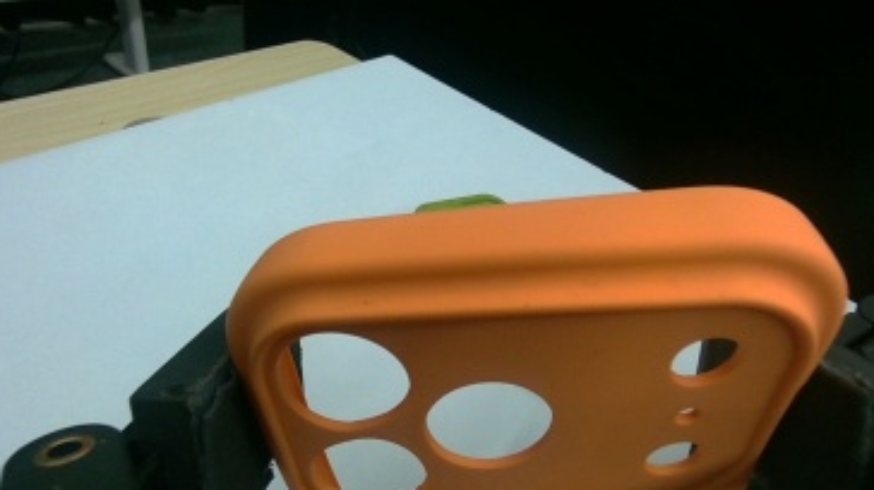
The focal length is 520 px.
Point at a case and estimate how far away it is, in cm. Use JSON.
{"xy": [546, 313], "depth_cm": 6.0}
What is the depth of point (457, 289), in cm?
6.0
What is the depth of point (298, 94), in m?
0.423
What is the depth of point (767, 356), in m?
0.065
